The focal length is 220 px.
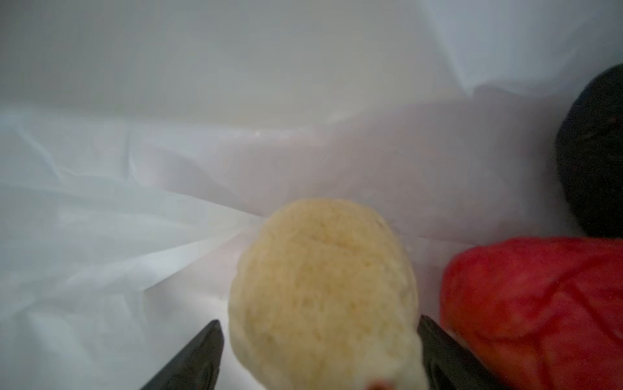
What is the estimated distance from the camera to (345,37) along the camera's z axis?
120mm

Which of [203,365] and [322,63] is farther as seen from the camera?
[322,63]

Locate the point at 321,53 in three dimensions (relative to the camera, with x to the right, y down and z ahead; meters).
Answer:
(0.003, -0.078, 0.122)

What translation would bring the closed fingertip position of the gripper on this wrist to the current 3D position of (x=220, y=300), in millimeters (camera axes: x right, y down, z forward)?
(-57, 5, 39)

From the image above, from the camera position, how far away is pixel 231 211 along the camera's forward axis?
132mm

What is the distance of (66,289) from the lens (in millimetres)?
156

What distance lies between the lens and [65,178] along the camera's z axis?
15.7 cm

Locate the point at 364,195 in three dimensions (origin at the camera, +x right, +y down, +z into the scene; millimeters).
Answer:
(26, -3, 117)

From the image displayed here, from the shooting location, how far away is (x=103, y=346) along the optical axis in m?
0.15

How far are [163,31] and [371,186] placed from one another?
0.531 ft

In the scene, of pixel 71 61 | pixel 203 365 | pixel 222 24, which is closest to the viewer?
pixel 203 365

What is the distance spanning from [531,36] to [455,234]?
0.09 metres

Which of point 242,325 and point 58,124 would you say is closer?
point 242,325

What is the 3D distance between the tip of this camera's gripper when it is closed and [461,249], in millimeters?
80

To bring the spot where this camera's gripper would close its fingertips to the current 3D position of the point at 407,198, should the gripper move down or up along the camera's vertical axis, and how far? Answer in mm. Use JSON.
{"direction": "up", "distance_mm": 52}

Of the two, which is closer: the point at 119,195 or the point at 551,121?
the point at 551,121

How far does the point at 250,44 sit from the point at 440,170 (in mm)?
127

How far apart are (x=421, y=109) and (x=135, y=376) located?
23.4 cm

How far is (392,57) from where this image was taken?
0.12 meters

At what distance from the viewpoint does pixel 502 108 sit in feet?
0.35

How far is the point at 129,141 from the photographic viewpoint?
14.7 centimetres

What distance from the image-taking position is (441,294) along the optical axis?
106mm

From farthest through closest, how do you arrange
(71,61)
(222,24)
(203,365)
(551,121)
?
(71,61) > (222,24) > (551,121) > (203,365)

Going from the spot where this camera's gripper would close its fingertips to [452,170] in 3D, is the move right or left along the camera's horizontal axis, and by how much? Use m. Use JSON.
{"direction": "right", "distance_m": 0.069}

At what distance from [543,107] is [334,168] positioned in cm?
10.1

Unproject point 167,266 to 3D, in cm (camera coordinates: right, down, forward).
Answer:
(-9.6, 3.9, 14.1)

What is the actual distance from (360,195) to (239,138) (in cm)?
7.8
